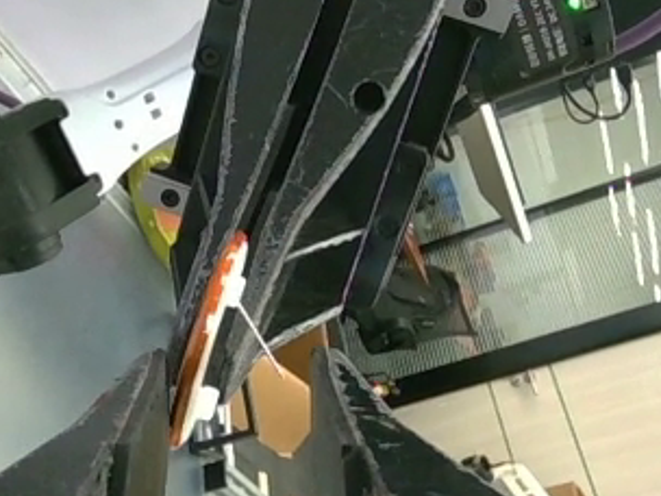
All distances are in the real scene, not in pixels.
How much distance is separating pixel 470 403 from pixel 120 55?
3303 millimetres

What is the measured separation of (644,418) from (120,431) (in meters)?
3.78

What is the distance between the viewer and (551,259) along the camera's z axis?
13.567ft

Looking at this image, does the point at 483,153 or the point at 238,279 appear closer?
the point at 238,279

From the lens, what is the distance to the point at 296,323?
0.23 metres

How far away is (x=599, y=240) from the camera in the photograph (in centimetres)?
410.1

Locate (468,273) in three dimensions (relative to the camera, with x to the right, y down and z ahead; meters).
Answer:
(0.664, 0.122, 4.256)

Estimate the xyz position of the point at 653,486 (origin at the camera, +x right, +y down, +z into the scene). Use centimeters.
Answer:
(125.0, 92.9, 343.9)

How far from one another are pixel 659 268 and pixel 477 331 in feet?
2.77

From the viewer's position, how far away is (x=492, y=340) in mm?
4027

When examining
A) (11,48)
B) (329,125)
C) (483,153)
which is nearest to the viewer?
(329,125)

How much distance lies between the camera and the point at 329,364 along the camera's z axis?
13.4 cm

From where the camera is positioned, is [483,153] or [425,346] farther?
[425,346]

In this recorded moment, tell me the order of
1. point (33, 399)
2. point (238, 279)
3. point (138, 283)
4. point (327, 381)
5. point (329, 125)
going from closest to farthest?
point (327, 381) < point (238, 279) < point (329, 125) < point (33, 399) < point (138, 283)

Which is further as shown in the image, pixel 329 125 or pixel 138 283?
pixel 138 283

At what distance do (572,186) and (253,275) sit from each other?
13.978 ft

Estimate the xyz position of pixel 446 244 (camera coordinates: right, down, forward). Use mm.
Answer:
(575, -17, 4371)

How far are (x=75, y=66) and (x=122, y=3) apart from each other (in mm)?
92

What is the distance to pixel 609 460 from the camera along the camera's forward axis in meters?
3.55

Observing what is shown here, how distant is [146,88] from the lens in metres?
0.50

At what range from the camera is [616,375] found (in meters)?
3.72

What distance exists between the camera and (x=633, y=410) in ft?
11.89

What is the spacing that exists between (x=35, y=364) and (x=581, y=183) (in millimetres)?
3914
